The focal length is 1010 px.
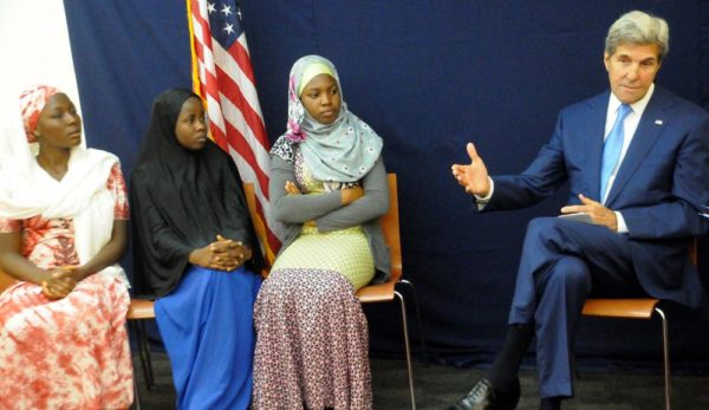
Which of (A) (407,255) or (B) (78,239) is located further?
(A) (407,255)

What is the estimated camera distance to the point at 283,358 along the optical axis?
12.6 ft

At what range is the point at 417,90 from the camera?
4.59 m

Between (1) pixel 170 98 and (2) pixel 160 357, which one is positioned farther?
(2) pixel 160 357

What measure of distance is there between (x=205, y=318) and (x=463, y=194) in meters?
1.40

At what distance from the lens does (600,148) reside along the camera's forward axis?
12.2ft

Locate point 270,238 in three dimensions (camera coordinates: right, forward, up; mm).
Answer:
(-384, 4570, -150)

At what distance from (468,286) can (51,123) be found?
1.98 m

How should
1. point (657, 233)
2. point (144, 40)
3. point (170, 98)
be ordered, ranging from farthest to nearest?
point (144, 40) > point (170, 98) > point (657, 233)

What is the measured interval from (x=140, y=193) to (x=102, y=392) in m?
0.82

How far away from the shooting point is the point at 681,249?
11.7ft

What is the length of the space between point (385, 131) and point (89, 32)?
61.1 inches

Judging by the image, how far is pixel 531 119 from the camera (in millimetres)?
4438

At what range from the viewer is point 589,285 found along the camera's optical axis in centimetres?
342

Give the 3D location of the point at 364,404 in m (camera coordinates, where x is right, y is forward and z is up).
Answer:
(0.04, 3.79, -0.75)

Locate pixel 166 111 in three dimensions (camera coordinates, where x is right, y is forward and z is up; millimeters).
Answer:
(-774, 4129, 383)

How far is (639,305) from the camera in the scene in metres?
3.42

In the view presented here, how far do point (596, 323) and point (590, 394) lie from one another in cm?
46

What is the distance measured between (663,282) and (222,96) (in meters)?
2.14

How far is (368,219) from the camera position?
4.08m

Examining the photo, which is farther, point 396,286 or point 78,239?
point 396,286

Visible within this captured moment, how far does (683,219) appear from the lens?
349 centimetres

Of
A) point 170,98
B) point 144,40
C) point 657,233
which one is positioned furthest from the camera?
point 144,40
